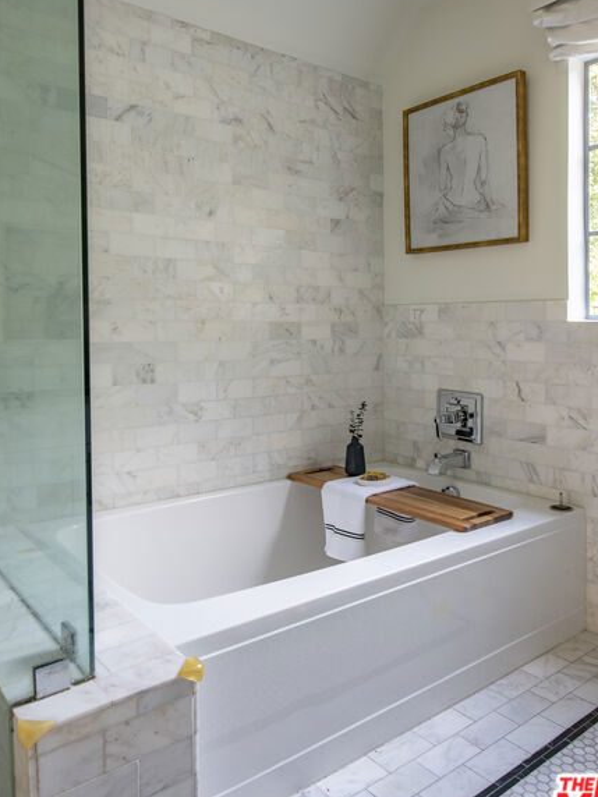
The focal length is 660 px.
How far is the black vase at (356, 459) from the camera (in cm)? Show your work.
Edges: (355, 436), (355, 477)
Actual size ≈ 20.0 cm
Size in pixels = 477 - 436 = 41 px
Depth = focal length × actual size / size in pixels = 660 × 20.0 / 41 = 322.0 cm
